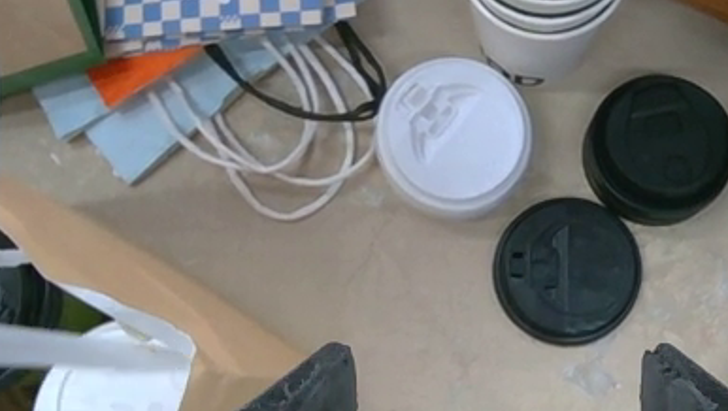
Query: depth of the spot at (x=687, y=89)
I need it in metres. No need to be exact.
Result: 0.47 m
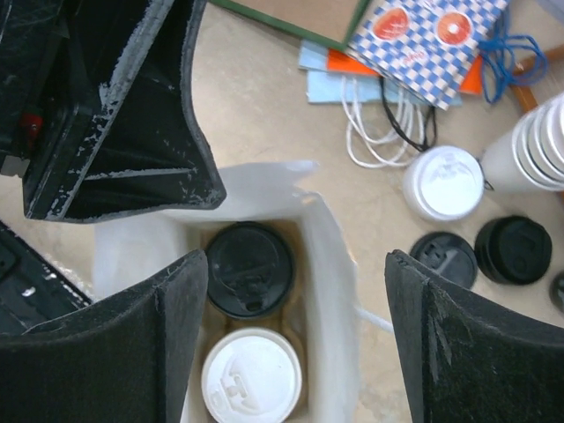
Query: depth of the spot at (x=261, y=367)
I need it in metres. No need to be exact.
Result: 0.34 m
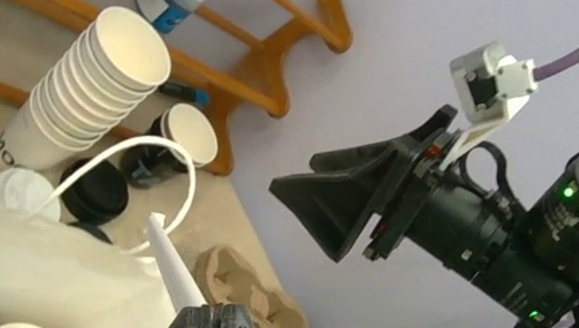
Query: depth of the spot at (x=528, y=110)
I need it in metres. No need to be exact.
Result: 0.82 m
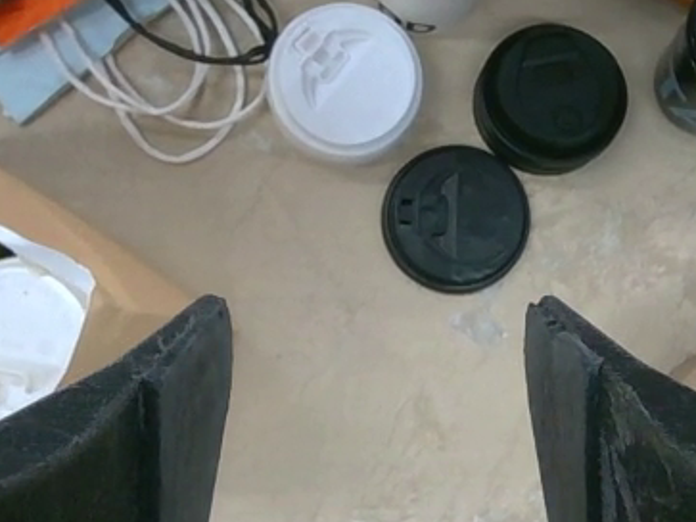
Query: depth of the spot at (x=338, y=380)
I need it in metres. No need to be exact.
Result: 0.50 m
